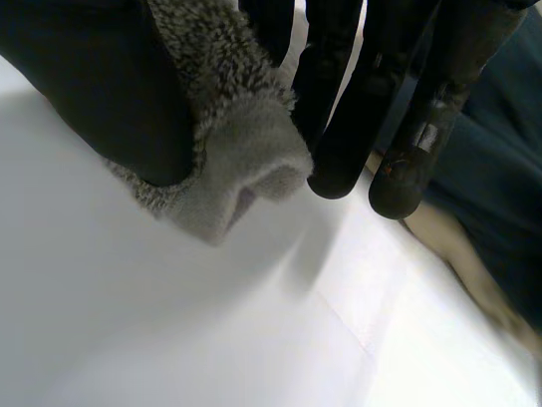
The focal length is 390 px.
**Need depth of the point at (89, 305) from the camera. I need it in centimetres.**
9.7 cm

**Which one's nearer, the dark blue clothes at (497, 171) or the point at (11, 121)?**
the point at (11, 121)

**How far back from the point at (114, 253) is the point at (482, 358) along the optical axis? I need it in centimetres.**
10.2 cm

